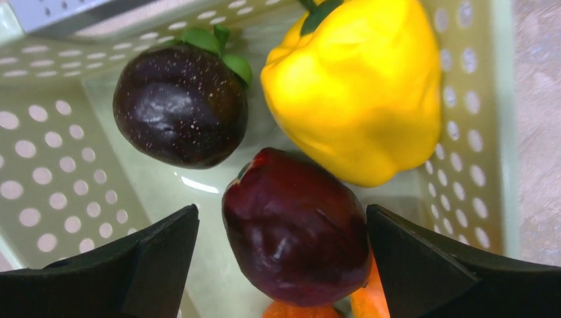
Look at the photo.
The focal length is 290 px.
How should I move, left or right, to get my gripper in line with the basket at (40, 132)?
left

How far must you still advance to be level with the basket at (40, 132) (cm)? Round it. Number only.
3

